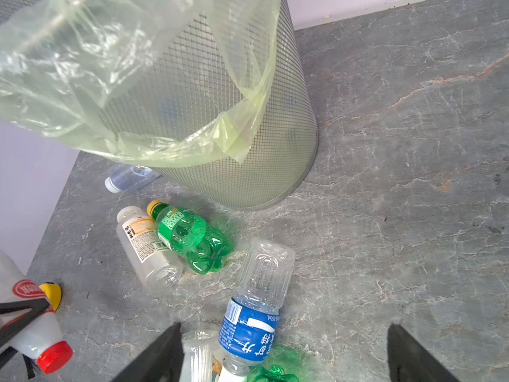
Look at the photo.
> how far is the back green bottle near (192, 238) off the gripper centerline, left or right?
a) 4.8 in left b) 4.8 in right
a) 4.8 in left
> Along the line the hand is pointing, how far ahead of the fingertips does the back green bottle near (192, 238) lie?
a) 4.7 in b) 8.2 in c) 14.3 in d) 2.7 in
b) 8.2 in
